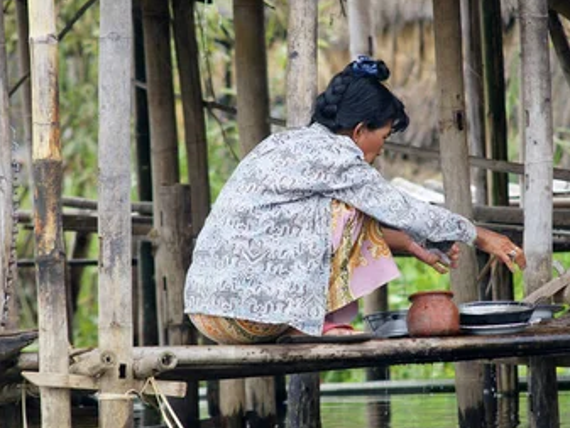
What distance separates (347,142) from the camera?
46.7 feet

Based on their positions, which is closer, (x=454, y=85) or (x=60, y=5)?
(x=454, y=85)

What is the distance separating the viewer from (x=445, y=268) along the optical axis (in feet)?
48.3

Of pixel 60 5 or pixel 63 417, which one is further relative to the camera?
pixel 60 5

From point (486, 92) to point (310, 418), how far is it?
6.56 meters

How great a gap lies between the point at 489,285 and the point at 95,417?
6.36 meters

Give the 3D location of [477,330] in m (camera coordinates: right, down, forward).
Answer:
(0.75, 0.46, 14.64)

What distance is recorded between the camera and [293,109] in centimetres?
1592

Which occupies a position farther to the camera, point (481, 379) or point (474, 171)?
point (474, 171)

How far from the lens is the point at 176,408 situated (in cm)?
2068

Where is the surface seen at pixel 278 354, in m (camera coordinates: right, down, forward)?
(-0.03, 0.52, 13.90)

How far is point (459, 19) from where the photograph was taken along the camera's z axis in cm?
1877

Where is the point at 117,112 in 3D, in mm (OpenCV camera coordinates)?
(-610, -370, 13697)

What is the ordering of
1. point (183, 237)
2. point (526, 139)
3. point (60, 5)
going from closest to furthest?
point (526, 139) → point (183, 237) → point (60, 5)

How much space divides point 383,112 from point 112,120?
47.4 inches

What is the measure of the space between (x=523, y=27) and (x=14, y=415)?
2965 mm

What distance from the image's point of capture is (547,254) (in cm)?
1685

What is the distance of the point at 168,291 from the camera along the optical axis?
66.7 feet

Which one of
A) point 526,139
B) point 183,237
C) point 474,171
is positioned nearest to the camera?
point 526,139

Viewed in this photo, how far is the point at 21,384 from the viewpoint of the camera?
15.3 meters

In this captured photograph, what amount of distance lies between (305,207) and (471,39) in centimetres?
909

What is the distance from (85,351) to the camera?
542 inches

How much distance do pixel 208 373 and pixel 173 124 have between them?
6.86 metres
